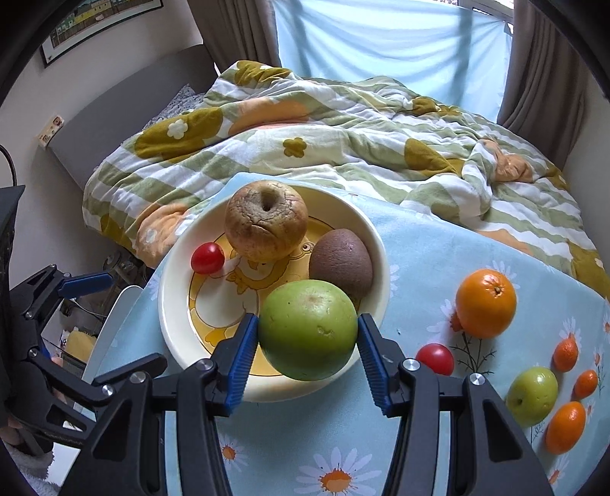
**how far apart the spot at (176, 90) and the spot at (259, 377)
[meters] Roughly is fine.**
1.42

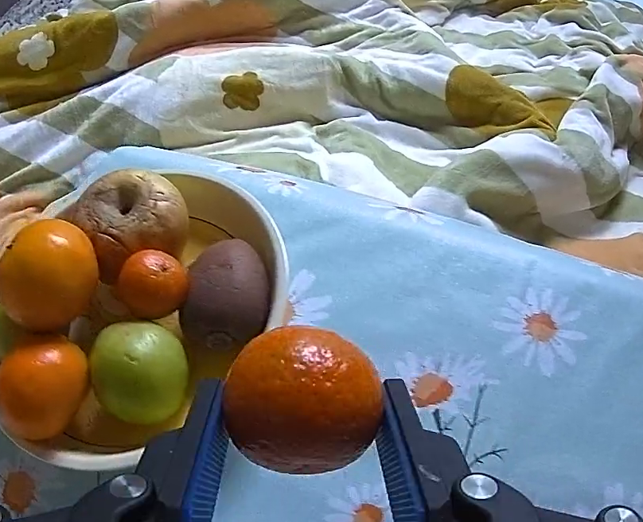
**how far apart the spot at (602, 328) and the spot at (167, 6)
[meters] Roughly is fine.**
0.82

